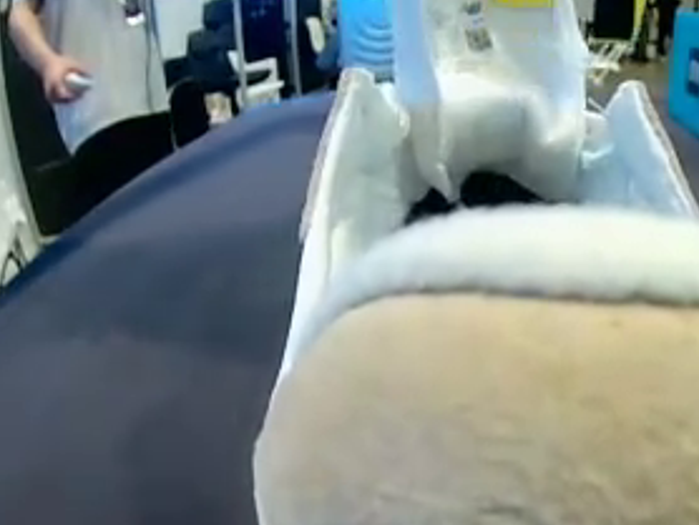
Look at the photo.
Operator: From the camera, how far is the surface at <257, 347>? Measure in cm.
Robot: About 24 cm from the camera.
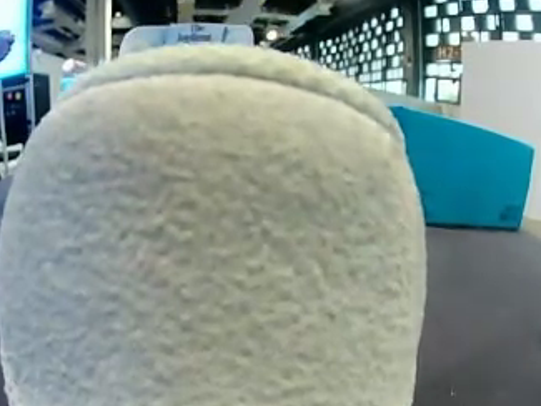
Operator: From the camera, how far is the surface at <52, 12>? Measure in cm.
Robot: About 494 cm from the camera.
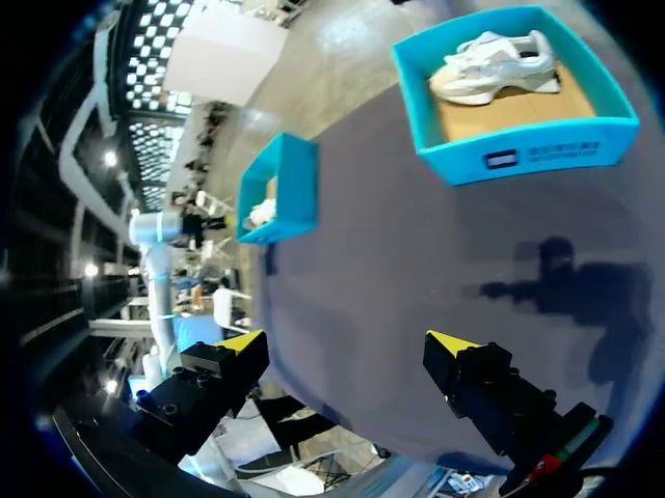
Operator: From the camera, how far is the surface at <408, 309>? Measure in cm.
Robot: About 42 cm from the camera.
